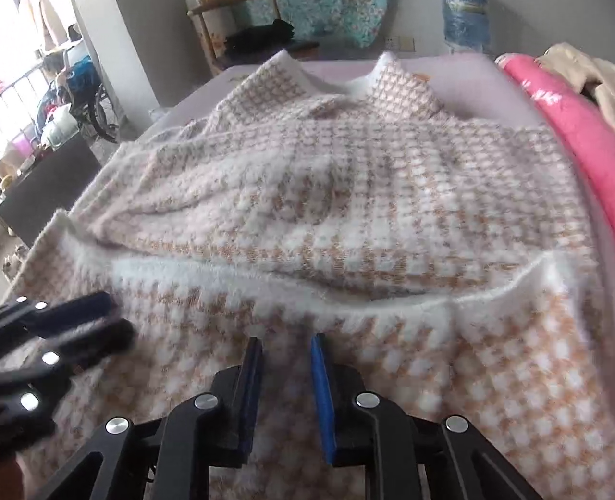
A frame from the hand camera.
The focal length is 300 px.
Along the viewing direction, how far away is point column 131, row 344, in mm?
I'd estimate 125 mm.
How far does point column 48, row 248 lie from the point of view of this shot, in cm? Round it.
19 cm, roughly.
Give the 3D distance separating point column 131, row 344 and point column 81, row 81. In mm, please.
roughly 1968 mm
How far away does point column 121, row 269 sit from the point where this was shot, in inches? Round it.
Somewhere near 6 in.
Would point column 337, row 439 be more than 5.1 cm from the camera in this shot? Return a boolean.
True
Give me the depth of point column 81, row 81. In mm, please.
It's about 1175 mm away.
